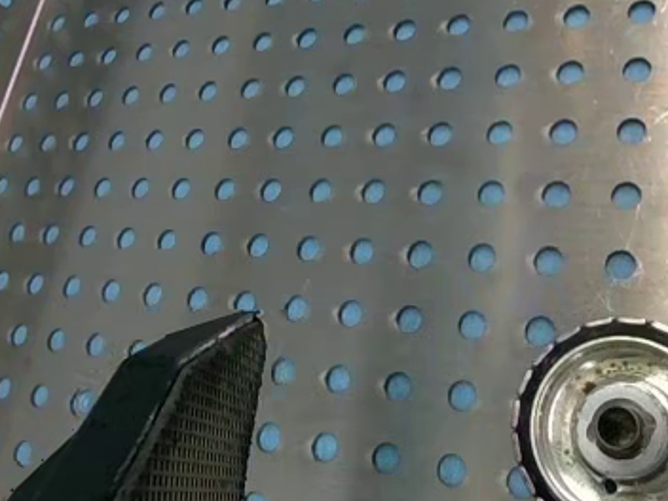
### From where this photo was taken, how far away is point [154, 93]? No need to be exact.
It's about 9 inches away.

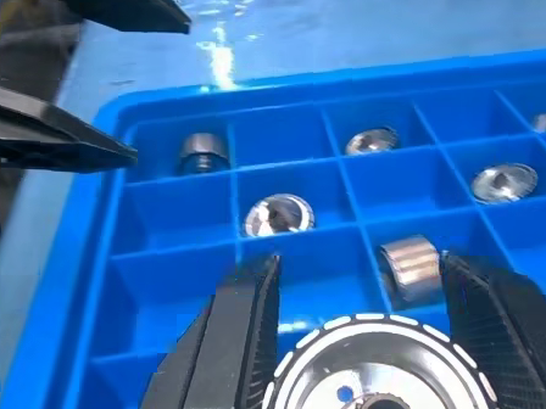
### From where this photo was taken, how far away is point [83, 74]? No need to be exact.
It's about 18 inches away.

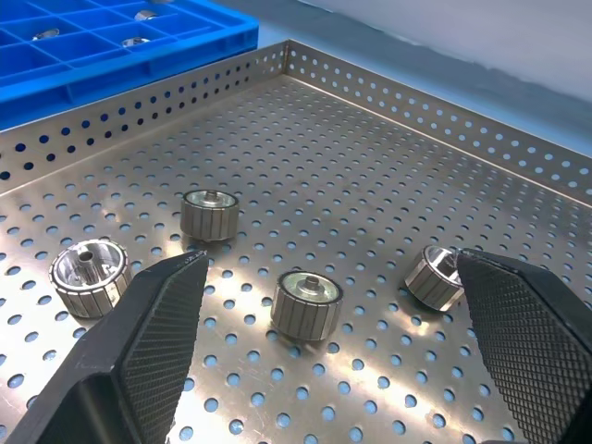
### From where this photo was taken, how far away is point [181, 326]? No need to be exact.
It's about 3 inches away.

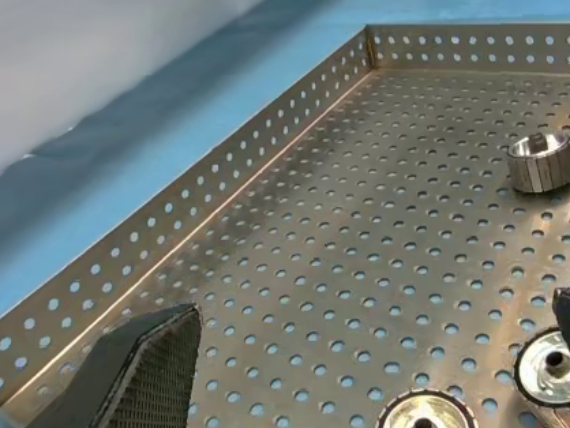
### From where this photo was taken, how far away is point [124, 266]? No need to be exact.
It's about 12 inches away.

